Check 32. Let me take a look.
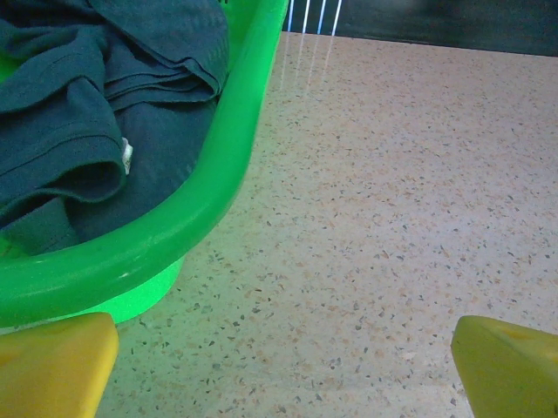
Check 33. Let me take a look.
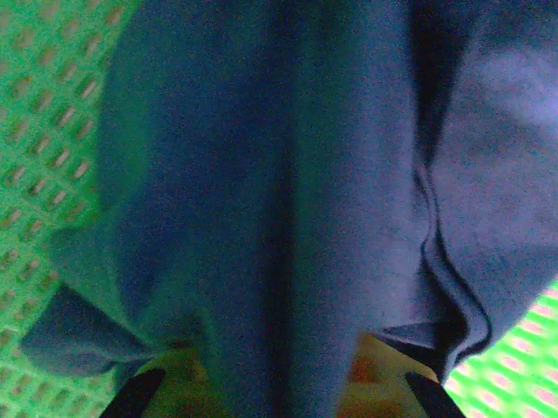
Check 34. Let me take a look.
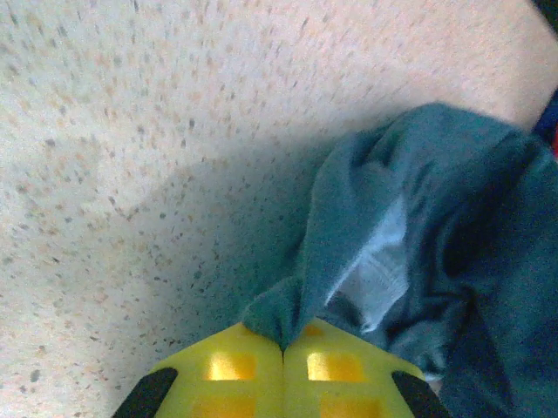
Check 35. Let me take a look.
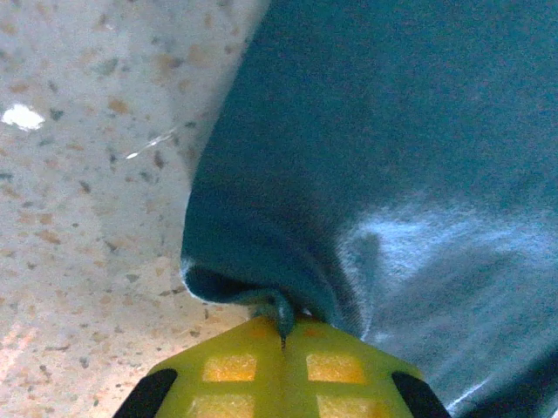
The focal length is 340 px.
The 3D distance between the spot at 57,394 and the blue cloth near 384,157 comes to 105 millimetres.
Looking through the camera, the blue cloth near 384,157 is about 75 millimetres away.
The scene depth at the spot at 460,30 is 65 millimetres.
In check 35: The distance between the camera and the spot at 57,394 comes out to 91 millimetres.
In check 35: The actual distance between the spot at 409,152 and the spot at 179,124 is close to 50 millimetres.
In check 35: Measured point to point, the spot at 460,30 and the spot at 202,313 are 85 millimetres apart.
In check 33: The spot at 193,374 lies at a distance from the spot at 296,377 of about 19 millimetres.
